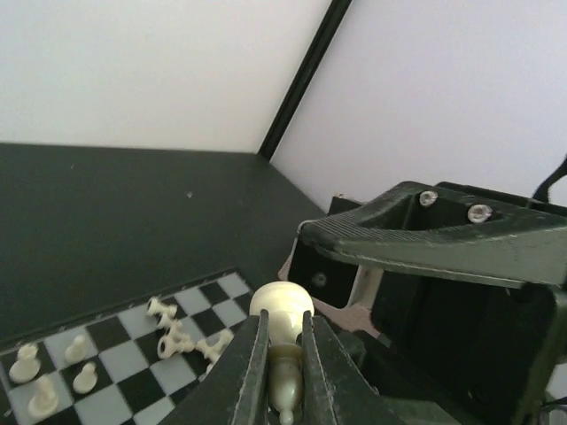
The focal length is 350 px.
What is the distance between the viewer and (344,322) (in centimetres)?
49.2

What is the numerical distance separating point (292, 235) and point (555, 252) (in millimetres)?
548

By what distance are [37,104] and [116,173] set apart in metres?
0.149

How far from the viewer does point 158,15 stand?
1.795 ft

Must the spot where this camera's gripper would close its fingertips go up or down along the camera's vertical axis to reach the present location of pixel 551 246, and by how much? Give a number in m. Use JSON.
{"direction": "up", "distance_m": 0.024}

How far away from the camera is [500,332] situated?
120 mm

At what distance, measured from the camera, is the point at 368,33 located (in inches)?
29.31

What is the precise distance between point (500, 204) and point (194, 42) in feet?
2.066

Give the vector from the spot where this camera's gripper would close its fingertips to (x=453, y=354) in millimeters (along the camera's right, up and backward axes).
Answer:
(65, -21, -38)

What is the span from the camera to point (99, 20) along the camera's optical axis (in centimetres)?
49.9

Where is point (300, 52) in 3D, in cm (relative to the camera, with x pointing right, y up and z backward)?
(3.7, 37.9, -80.8)

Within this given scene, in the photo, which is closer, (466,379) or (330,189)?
(466,379)

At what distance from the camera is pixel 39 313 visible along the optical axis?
12.50 inches

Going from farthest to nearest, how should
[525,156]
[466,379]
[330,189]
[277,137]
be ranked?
[277,137], [330,189], [525,156], [466,379]

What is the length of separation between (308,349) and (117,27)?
604 mm

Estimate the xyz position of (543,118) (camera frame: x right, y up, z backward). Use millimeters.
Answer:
(431, 161, -573)

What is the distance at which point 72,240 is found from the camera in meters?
0.402

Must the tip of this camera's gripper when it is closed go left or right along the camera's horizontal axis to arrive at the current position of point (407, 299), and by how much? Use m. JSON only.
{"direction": "right", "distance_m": 0.053}

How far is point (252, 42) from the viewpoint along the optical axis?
0.698 m

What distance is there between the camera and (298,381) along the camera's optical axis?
0.259ft

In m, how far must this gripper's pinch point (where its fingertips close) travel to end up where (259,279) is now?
0.410

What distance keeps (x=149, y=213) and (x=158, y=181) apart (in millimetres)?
96

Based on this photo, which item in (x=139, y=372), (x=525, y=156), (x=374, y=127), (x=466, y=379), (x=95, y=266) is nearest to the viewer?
(x=466, y=379)

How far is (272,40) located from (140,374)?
67.2cm

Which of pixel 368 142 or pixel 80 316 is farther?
pixel 368 142

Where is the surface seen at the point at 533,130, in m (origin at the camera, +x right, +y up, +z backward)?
(0.422, 0.143, -0.583)

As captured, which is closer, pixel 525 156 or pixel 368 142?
pixel 525 156
